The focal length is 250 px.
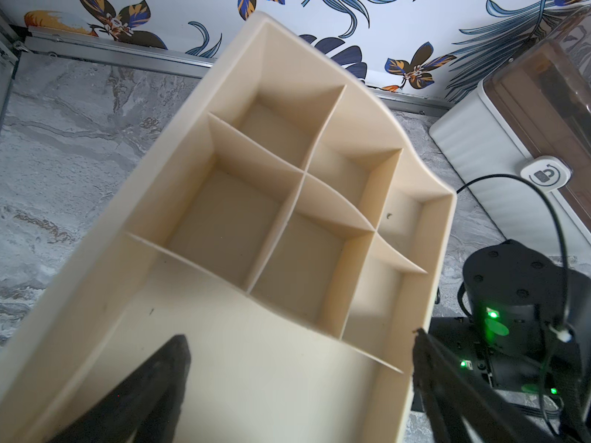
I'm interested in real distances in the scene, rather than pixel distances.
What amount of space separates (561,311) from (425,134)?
1.340 feet

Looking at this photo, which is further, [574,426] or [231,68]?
[574,426]

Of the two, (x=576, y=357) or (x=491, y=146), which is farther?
(x=491, y=146)

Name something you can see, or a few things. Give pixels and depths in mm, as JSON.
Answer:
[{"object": "beige organizer", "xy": [260, 363], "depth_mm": 139}, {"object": "storage box", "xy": [489, 168], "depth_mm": 433}]

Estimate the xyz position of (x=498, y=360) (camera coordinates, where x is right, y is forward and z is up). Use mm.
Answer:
(187, 227, -119)

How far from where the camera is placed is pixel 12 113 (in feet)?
1.091

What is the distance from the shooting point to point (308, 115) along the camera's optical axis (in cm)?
15.6

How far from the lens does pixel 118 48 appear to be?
39.2cm

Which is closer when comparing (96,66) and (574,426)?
(574,426)

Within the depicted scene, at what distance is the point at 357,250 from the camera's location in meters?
0.147

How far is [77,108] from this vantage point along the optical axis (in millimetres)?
352

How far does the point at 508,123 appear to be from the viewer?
372 mm

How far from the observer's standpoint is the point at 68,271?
8.6 centimetres

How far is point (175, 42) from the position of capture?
0.411 m

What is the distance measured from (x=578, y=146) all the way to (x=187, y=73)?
1.955ft

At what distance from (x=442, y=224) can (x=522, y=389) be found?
0.594ft

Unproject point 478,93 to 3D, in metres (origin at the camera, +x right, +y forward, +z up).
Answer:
(0.296, 0.382, 0.194)

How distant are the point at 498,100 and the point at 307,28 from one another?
31.9 centimetres
